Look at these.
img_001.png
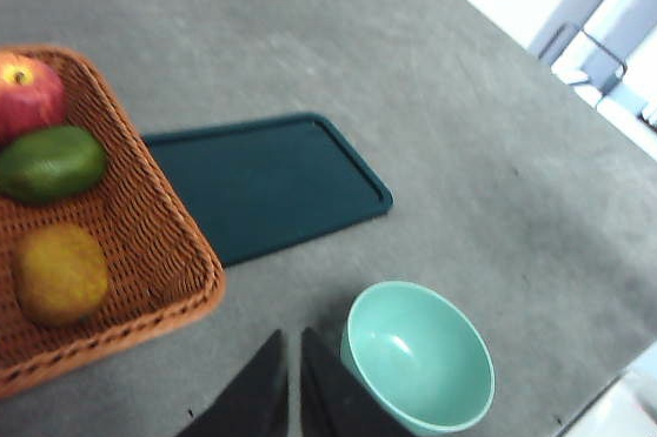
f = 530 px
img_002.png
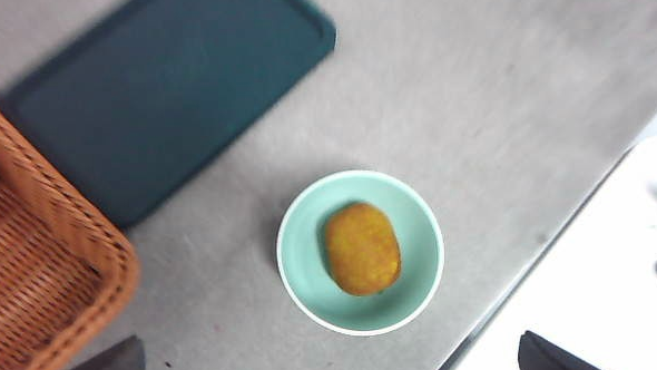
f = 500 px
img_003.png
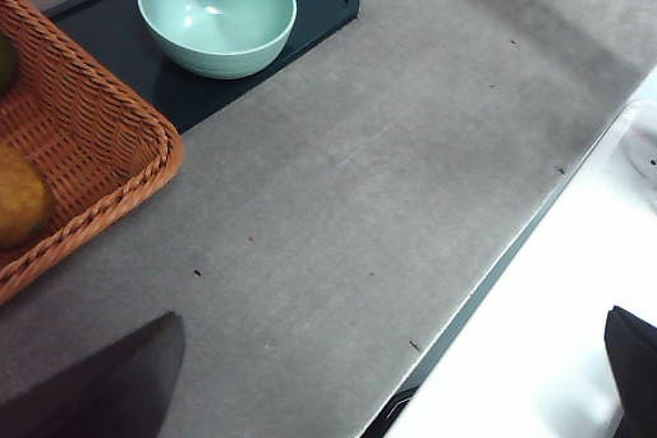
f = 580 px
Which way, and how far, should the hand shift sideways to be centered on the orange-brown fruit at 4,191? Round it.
left: 9 inches
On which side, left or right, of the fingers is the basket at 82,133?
left
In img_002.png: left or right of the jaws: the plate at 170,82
left
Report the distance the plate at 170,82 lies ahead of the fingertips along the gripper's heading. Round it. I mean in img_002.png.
14 inches
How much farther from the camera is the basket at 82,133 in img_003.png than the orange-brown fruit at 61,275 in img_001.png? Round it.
3 inches
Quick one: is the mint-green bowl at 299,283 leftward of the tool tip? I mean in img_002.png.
yes
